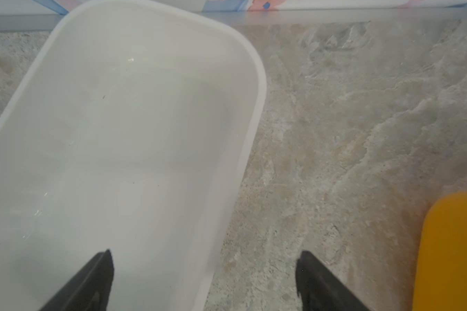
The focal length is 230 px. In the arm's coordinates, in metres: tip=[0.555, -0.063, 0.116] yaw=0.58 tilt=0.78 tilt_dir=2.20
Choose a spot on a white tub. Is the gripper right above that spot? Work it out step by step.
White tub: pixel (258, 79)
Spot straight below the gripper: (208, 238)
Gap right in the image ≈ 0.037 m
Gap up in the image ≈ 0.098 m
Image right, in the arm's axes = (cos(yaw), sin(yaw)) = (cos(0.58), sin(0.58)) = (0.836, 0.548)
Image up, in the arm's axes = (-sin(yaw), cos(yaw)) = (-0.548, 0.836)
Move = gap right × image right + gap up × image up = 0.037 × (0.836, 0.548) + 0.098 × (-0.548, 0.836) = (-0.023, 0.102) m
Target = tip + move = (0.555, -0.063) + (-0.023, 0.102) = (0.532, 0.039) m
Distance to move = √((-0.023)² + 0.102²) = 0.105 m
Lined up (within 0.02 m)? 0.105 ≥ 0.02, so no
